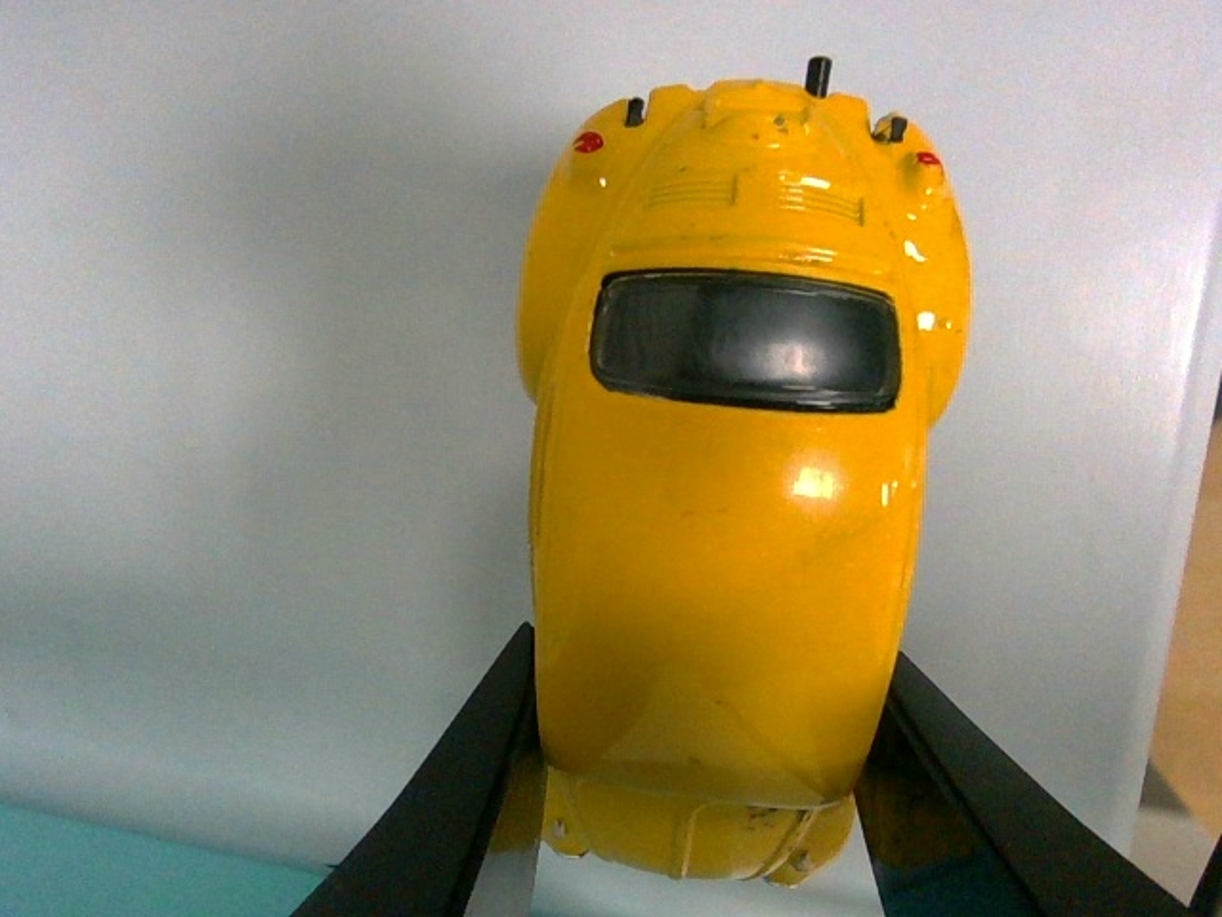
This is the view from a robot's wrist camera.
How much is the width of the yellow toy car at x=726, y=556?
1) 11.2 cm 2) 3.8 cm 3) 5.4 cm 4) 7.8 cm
2) 3.8 cm

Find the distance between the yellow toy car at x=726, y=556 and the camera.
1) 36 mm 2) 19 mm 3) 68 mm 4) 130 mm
3) 68 mm

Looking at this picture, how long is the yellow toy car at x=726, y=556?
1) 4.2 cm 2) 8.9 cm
2) 8.9 cm

